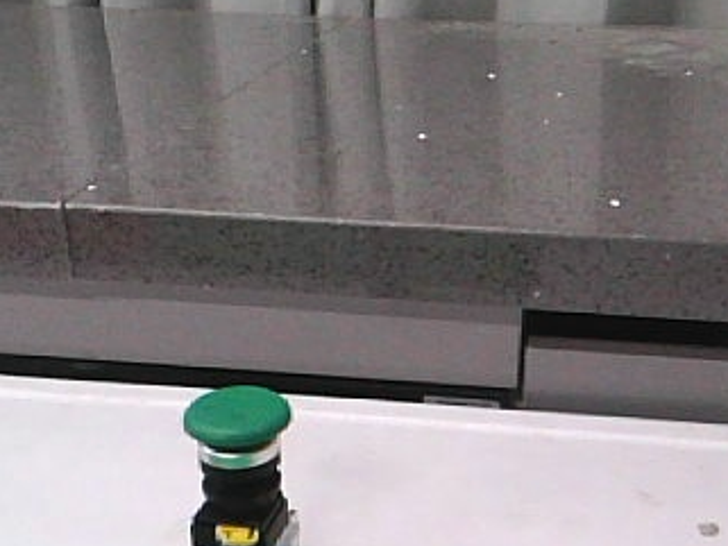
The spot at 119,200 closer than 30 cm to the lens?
no
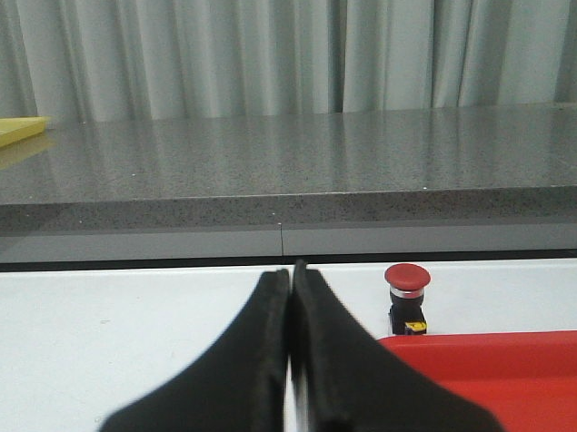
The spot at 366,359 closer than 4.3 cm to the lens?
no
